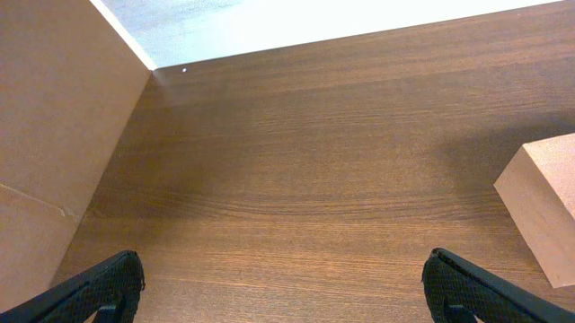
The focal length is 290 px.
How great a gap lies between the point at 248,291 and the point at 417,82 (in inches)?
17.64

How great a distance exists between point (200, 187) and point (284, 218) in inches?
6.89

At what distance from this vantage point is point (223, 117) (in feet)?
1.993

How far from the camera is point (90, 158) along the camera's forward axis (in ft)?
1.928

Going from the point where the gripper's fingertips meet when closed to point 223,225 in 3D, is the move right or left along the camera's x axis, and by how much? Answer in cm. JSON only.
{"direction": "left", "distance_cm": 10.5}

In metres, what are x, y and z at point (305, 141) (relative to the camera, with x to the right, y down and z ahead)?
(0.030, -0.037, 0.516)

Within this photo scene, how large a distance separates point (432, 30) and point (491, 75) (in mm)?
162

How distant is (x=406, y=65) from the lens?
0.549 metres

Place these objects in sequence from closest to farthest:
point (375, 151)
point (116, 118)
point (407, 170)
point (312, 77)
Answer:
1. point (407, 170)
2. point (375, 151)
3. point (312, 77)
4. point (116, 118)

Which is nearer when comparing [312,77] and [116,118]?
[312,77]

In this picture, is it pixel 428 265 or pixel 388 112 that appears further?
pixel 388 112

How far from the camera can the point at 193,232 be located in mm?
478

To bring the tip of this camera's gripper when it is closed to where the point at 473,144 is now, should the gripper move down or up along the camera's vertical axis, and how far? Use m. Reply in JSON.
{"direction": "up", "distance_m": 0.059}

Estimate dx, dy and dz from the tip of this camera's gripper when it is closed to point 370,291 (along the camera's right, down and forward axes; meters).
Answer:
(0.104, 0.129, 0.270)

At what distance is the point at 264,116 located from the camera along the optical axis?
1.894 ft

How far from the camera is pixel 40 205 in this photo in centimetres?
49.5

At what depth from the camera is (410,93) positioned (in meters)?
0.512

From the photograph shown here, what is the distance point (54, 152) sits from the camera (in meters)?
0.522

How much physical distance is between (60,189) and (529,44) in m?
0.872

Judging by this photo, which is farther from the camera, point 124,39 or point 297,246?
point 124,39

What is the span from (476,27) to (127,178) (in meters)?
0.747

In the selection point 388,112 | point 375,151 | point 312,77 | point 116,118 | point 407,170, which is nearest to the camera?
point 407,170

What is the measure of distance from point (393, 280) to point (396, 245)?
45 millimetres

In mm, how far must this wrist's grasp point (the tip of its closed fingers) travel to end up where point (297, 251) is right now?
335

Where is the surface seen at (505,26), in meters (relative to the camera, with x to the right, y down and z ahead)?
(0.402, -0.252, 0.535)

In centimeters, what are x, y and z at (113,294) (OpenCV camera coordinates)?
(-4.8, 3.7, 7.9)

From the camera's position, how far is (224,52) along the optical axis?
711 mm
